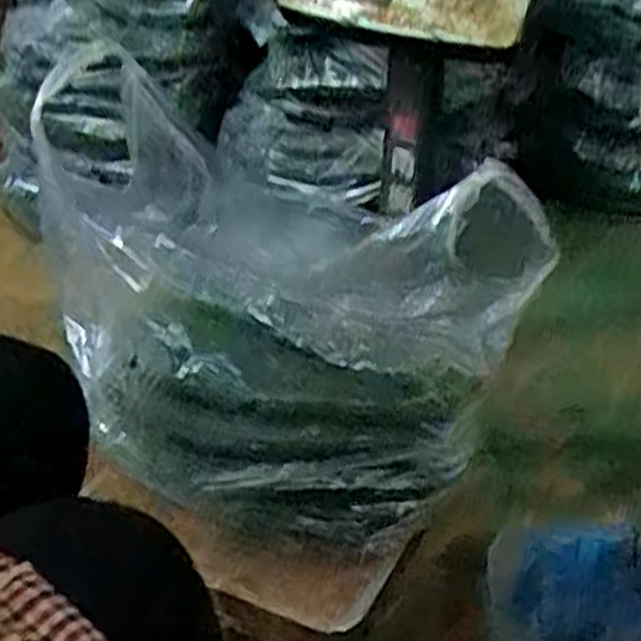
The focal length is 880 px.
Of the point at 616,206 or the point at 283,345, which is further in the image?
the point at 616,206

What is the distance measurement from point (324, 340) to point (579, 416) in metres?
0.566

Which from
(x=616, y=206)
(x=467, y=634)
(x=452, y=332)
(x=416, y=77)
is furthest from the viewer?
(x=616, y=206)

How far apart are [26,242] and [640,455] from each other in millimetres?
1120

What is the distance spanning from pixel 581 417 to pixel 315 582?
1.753ft

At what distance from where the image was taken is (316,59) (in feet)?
4.456

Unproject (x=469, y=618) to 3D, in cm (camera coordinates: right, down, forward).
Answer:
(13.7, 27.6, 79.4)

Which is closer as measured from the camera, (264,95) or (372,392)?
(372,392)

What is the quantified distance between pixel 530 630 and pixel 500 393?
1.491ft

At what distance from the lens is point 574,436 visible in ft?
3.772

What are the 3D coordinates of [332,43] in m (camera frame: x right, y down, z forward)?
(0.018, -0.404, 1.311)

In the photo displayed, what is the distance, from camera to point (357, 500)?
2.478 feet

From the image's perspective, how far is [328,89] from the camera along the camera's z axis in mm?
1359

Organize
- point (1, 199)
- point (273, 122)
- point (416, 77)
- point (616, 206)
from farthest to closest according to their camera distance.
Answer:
point (616, 206)
point (1, 199)
point (273, 122)
point (416, 77)

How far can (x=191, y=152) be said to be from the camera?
2.583ft

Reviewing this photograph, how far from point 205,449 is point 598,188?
1.505m

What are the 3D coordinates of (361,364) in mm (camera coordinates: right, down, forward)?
(33, 36, 713)

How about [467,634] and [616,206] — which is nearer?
[467,634]

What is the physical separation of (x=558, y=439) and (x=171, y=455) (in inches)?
23.01

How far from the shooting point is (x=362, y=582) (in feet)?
2.536

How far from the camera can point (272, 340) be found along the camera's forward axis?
0.735 meters

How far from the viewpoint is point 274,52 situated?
1364mm

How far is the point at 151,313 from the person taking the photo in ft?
2.341
